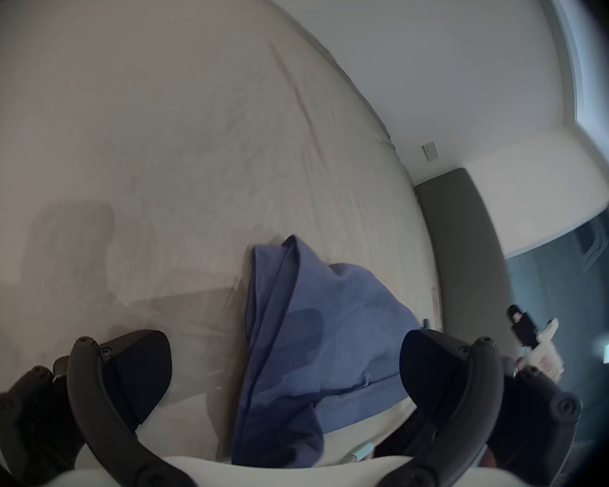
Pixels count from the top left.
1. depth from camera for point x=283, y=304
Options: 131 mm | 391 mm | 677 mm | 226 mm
131 mm
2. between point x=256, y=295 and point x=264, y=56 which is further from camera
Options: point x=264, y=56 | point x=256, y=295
point x=264, y=56
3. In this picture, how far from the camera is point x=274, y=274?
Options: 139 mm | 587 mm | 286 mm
139 mm
